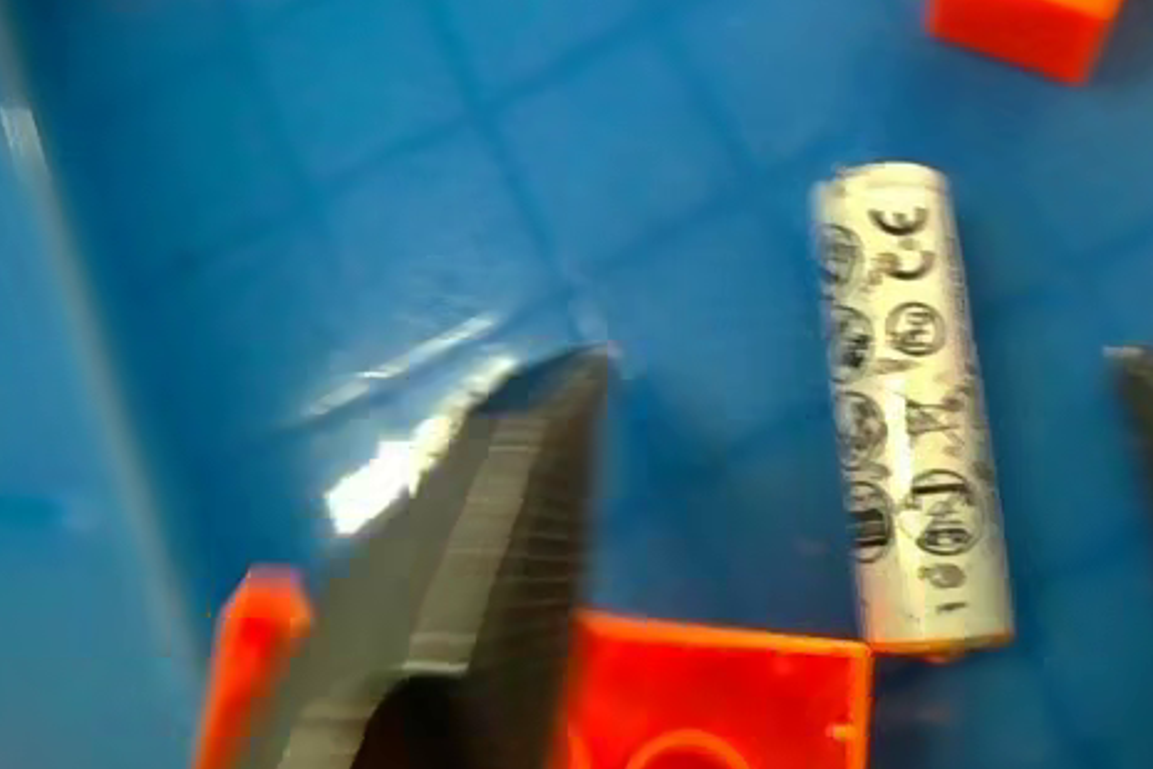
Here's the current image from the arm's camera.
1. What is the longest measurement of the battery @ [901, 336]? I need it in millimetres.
53
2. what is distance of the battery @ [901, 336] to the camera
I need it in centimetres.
10.6
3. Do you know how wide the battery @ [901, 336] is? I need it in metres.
0.016
